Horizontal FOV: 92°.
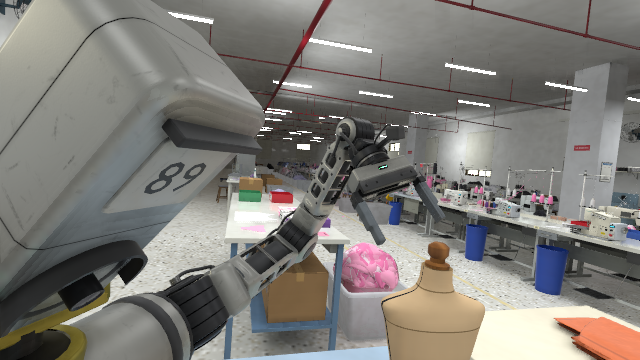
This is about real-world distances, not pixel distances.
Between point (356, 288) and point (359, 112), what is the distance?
1374.0cm

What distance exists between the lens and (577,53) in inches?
249.07

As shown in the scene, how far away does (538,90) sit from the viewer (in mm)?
9151

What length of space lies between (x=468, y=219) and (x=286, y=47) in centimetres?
542.3

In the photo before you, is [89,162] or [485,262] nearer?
[89,162]

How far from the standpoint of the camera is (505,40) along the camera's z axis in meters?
5.989

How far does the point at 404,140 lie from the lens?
1977.2cm

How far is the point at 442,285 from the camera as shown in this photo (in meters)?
0.497

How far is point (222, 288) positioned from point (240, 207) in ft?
8.406

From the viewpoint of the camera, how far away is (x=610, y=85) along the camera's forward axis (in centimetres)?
667.1

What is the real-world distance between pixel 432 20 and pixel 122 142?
20.703 feet

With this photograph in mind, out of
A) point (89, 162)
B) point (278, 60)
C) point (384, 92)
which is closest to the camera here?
point (89, 162)

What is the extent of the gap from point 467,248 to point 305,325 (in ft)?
11.955

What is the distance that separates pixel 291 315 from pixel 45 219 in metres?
2.112

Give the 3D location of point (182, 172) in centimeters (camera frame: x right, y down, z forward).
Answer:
(-9.3, -0.5, 21.0)

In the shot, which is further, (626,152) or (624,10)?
(626,152)

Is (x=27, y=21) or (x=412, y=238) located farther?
(x=412, y=238)

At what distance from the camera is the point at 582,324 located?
1.027 m

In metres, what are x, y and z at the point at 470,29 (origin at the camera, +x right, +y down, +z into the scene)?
(2.748, -2.748, 5.650)

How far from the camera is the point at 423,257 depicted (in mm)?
4709

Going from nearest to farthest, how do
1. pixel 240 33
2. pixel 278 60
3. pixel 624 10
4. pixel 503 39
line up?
pixel 624 10
pixel 503 39
pixel 240 33
pixel 278 60

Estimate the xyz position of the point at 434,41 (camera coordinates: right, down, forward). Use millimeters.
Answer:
(2328, -2816, 6293)

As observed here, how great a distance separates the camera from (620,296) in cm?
370.4
